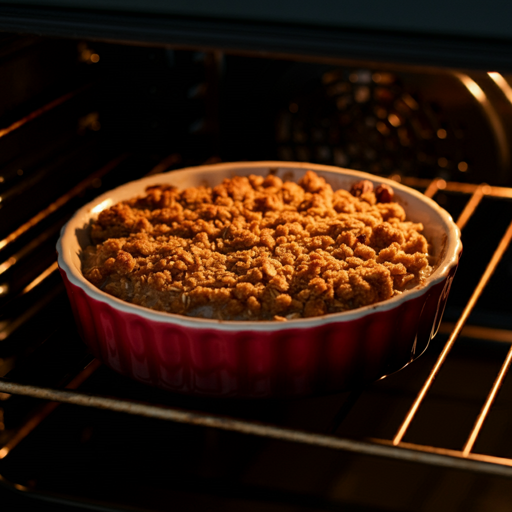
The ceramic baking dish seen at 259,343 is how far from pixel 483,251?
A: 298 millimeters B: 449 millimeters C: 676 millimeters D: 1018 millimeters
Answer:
A
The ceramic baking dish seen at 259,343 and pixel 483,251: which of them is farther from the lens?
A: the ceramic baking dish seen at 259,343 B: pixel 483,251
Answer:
B
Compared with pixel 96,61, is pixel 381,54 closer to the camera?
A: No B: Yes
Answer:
B
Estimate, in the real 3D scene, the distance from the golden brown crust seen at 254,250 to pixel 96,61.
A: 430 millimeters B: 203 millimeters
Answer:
B
